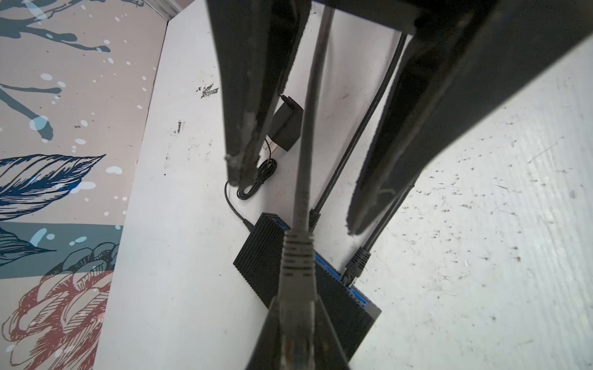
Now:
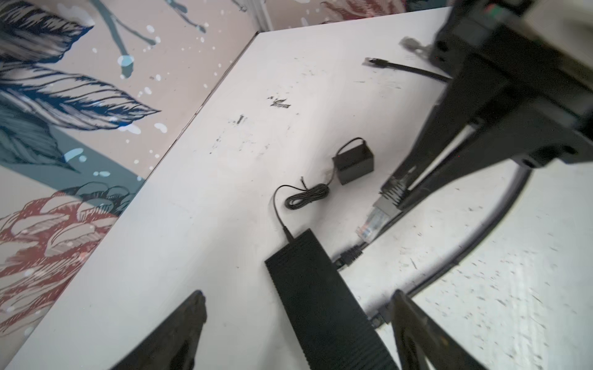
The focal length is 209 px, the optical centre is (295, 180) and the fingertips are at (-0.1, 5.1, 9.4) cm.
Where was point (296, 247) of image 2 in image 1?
[256, 235]
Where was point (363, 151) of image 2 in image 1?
[290, 108]
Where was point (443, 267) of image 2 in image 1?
[399, 196]
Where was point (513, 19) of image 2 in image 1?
out of view
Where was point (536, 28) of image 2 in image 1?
out of view
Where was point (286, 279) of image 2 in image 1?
[256, 271]
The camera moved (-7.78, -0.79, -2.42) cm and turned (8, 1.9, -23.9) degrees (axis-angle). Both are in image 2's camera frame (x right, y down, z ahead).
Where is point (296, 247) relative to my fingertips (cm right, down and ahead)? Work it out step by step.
Same point in image 1: (256, 235)
Lens distortion: small
Without the rotation = (256, 235) rotated by (-8, -1.9, 23.9) degrees = (221, 244)
Shift in x = 221 - 296 = -75 px
Pixels from centre = 221 - 295 = -74 px
Depth = (focal length * move right - pixels from centre * move ahead) / shift = (209 * (-7.78) - (-74) * (-2.42)) / (-75) = (-1626.02 - 179.08) / (-75) = -1805.1 / (-75) = 24.1 cm
Right of the camera ~ 0.1 cm
Down from the camera ~ 7.3 cm
Offset = (right, down, depth) - fingertips = (0.1, 7.3, 24.1) - (-0.1, 5.1, 9.4) = (0.2, 2.2, 14.7) cm
Between the fingers? no
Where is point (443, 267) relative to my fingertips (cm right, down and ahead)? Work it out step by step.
Same point in image 1: (399, 196)
Lens distortion: small
Without the rotation = (399, 196) rotated by (-8, -1.9, 23.9) degrees = (372, 265)
Shift in x = 372 - 443 = -71 px
Pixels from centre = 372 - 295 = 77 px
Depth = (focal length * move right - pixels from centre * move ahead) / shift = (209 * (-7.78) - 77 * (-2.42)) / (-71) = (-1626.02 - (-186.34)) / (-71) = -1439.68 / (-71) = 20.3 cm
Right of the camera ~ 14.4 cm
Down from the camera ~ 8.0 cm
Offset = (right, down, depth) - fingertips = (14.4, 8.0, 20.3) - (-0.1, 5.1, 9.4) = (14.5, 2.9, 10.9) cm
Between the fingers? no
